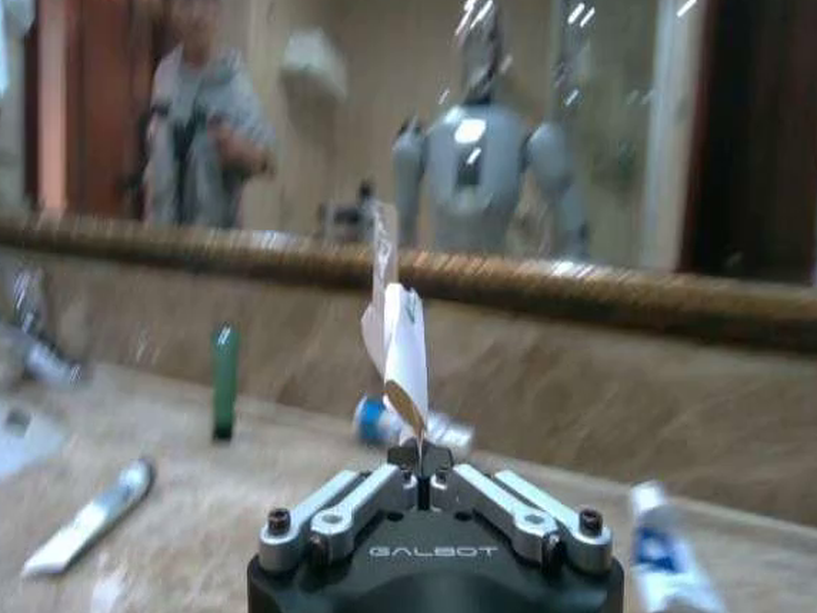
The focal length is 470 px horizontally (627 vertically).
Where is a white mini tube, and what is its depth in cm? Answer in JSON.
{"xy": [87, 516], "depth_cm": 35.5}
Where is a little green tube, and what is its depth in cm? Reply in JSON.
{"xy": [224, 382], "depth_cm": 52.3}
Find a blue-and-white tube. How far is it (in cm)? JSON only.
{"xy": [373, 420], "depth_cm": 54.7}
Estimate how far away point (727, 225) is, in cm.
136.9
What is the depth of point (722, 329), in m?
0.467
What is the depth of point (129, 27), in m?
2.240
